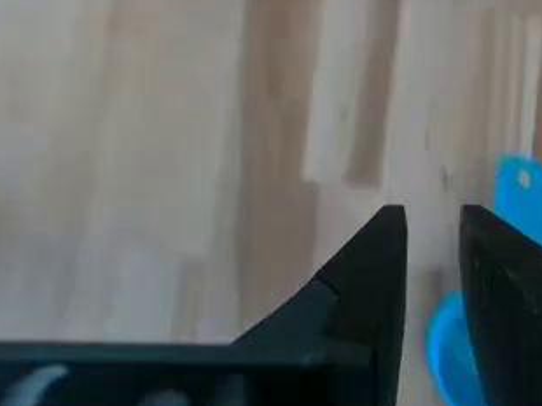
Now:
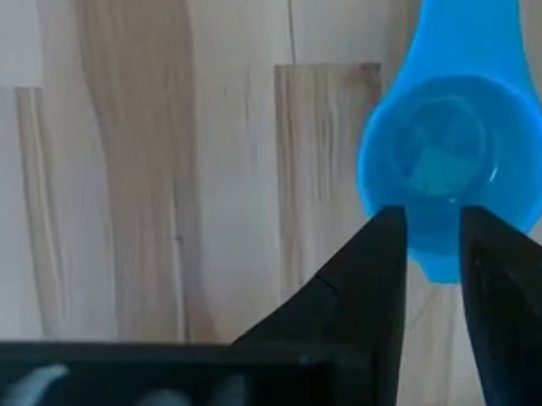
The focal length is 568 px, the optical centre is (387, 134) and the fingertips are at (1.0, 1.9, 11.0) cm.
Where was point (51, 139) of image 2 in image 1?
[200, 296]
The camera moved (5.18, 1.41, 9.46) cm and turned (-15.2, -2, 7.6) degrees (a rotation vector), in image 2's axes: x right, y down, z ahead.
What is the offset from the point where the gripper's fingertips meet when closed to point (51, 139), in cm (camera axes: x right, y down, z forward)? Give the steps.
Same point in image 1: (200, 296)
Lens distortion: small
Without the rotation = (200, 296) rotated by (15.2, 2, -7.6) degrees = (241, 161)
Shift in x = 241 - 51 = 190 px
Pixels from centre = 241 - 387 = -146 px
Depth = (focal length * move right - pixels from centre * move ahead) / shift = (568 * 5.18 - (-146) * 9.46) / 190 = (2942.24 - (-1381.16)) / 190 = 4323.4 / 190 = 22.8 cm
Right of the camera = (x - centre x) * depth / focal length = (51 - 387) * 22.8 / 568 = -13.5 cm
Down from the camera = (y - centre y) * depth / focal length = (139 - 134) * 22.8 / 568 = 0.2 cm
Offset = (right, down, depth) - fingertips = (-13.5, 0.2, 22.8) - (1.0, 1.9, 11.0) = (-14.5, -1.7, 11.8) cm
Between the fingers? no
